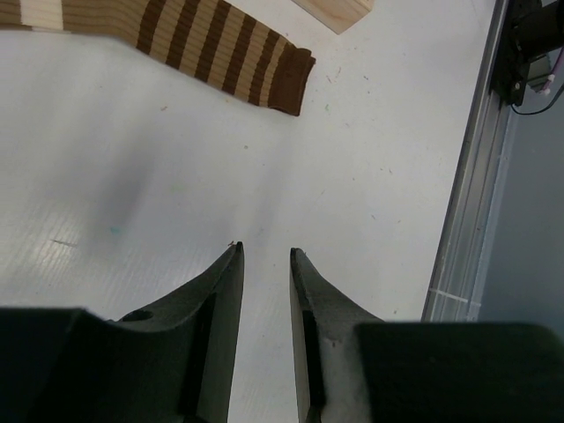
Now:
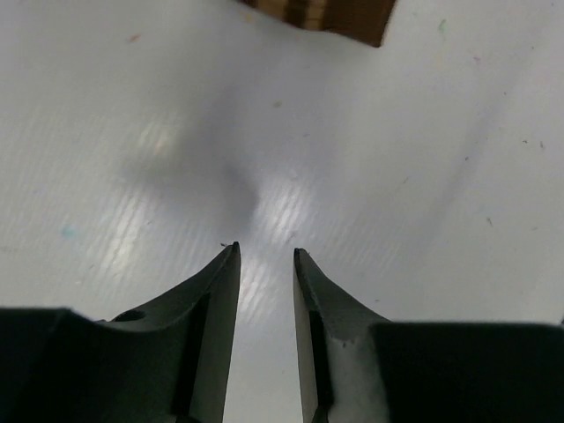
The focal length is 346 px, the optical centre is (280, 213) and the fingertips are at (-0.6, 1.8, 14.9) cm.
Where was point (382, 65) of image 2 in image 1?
[300, 127]
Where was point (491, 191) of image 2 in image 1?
[370, 198]
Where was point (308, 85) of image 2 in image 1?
[263, 137]
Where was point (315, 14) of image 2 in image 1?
[264, 99]
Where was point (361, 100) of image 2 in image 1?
[292, 145]
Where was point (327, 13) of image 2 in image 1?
[270, 98]
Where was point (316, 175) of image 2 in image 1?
[271, 189]
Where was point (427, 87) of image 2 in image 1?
[325, 139]
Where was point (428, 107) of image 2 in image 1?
[327, 149]
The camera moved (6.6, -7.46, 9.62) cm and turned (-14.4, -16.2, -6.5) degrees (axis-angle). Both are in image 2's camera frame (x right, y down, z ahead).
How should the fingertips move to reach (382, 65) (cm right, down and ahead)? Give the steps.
In image 1: (300, 127)
Lens distortion: small
Without the rotation = (300, 127) rotated by (14.4, 16.2, 6.5) degrees = (428, 26)
Shift in x = 428 - 382 = 46 px
Pixels from centre = 428 - 280 = 148 px
Depth = (focal length * move right - pixels from centre * move ahead) / shift = (346 * 6.6 - 148 * 9.62) / 46 = (2283.6 - 1423.76) / 46 = 859.84 / 46 = 18.7 cm
Right of the camera = (x - centre x) * depth / focal length = (382 - 280) * 18.7 / 346 = 5.5 cm
Down from the camera = (y - centre y) * depth / focal length = (65 - 213) * 18.7 / 346 = -8.0 cm
Offset = (right, down, depth) - fingertips = (5.5, -8.0, 18.7) - (-0.6, 1.8, 14.9) = (6.1, -9.8, 3.8) cm
Would closing now pinch that exact spot? no
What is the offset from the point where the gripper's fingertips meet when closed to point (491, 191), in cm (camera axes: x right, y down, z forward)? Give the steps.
In image 1: (370, 198)
Lens distortion: small
Without the rotation = (370, 198) rotated by (14.4, 16.2, 6.5) degrees = (500, 118)
Shift in y = 118 - 191 = -73 px
Pixels from centre = 118 - 213 = -95 px
Depth = (focal length * move down - pixels from centre * move ahead) / shift = (346 * (-7.46) - (-95) * 9.62) / (-73) = (-2581.16 - (-913.9)) / (-73) = -1667.26 / (-73) = 22.8 cm
Right of the camera = (x - centre x) * depth / focal length = (491 - 280) * 22.8 / 346 = 13.9 cm
Down from the camera = (y - centre y) * depth / focal length = (191 - 213) * 22.8 / 346 = -1.4 cm
Offset = (right, down, depth) - fingertips = (13.9, -1.4, 22.8) - (-0.6, 1.8, 14.9) = (14.5, -3.2, 7.9) cm
Would closing now pinch that exact spot? no
